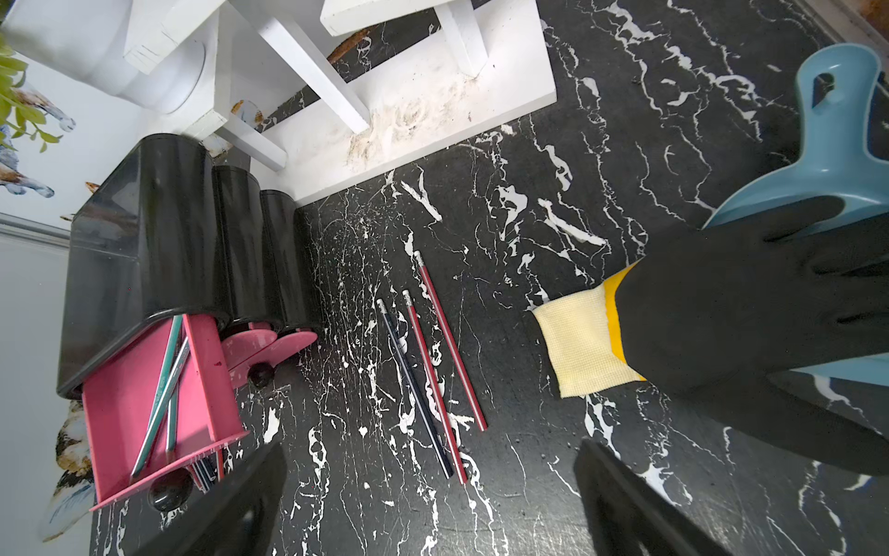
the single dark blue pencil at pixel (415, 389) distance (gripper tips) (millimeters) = 240
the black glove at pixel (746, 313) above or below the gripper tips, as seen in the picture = above
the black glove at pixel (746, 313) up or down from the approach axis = down
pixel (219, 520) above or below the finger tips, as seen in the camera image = below
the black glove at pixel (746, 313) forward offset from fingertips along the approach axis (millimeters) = 115
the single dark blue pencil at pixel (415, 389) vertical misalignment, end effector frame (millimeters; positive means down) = 153
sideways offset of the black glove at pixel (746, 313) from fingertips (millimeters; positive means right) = 209
